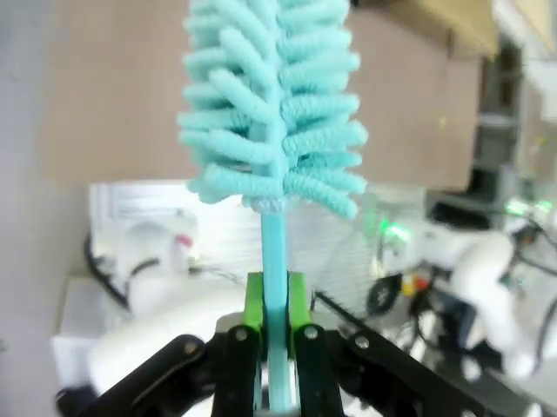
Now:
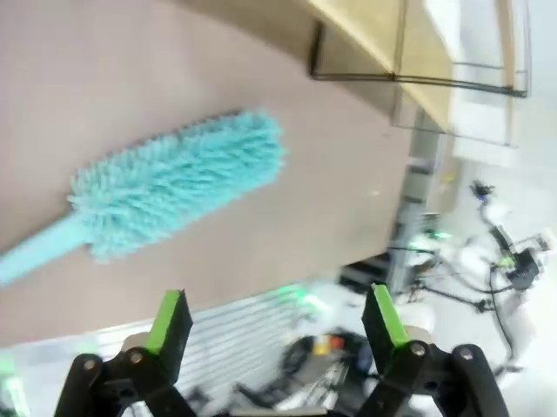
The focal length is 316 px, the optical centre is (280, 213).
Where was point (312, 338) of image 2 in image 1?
[400, 276]
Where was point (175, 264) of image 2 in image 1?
hidden
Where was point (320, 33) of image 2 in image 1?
out of view
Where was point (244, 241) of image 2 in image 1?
hidden
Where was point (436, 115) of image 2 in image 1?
[476, 41]
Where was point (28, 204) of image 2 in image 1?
[152, 89]
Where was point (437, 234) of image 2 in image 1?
[536, 202]
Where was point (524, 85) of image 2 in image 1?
out of view
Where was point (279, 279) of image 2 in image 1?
hidden
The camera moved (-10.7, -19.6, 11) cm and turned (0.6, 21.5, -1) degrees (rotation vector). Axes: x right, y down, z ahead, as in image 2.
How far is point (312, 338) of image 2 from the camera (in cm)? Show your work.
In image 1: (400, 276)
Lens distortion: too large to triangulate
Depth ≈ 107.5 cm
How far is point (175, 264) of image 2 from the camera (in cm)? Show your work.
In image 1: hidden, so can't triangulate
Depth ≈ 41.8 cm
